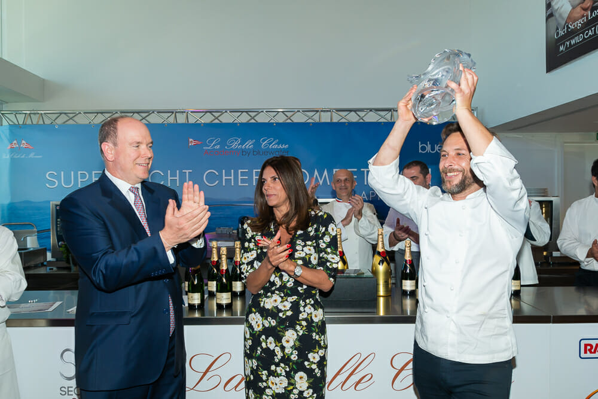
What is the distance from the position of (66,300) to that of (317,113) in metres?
3.97

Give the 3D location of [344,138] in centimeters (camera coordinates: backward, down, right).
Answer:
(-509, -73, 54)

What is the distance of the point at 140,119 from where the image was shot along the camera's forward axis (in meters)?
5.47

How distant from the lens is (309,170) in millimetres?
5074

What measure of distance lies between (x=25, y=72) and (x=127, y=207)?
5.01 metres

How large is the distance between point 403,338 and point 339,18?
4.75 m

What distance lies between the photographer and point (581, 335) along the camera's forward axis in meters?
2.02

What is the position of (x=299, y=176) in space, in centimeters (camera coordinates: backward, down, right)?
(-182, -10, 0)

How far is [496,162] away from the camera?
1.19 m

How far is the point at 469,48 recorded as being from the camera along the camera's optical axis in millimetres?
5648

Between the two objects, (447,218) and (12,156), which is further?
(12,156)

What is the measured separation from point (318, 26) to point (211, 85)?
163 cm

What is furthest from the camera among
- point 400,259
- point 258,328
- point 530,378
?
point 400,259

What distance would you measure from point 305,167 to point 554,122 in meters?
2.76

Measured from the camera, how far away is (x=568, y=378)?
2.02m

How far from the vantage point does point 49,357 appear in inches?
81.4

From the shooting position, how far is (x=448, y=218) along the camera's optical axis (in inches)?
56.1

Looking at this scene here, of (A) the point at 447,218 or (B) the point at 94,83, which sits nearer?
(A) the point at 447,218

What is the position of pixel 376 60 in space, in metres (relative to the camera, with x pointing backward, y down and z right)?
(-5.67, -1.86, 1.03)

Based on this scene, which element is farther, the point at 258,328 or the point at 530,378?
the point at 530,378

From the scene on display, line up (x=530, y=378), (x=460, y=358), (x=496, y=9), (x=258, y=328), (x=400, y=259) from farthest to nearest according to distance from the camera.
(x=496, y=9) > (x=400, y=259) > (x=530, y=378) > (x=258, y=328) > (x=460, y=358)

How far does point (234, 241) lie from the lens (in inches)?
188

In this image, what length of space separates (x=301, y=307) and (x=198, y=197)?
2.10 ft
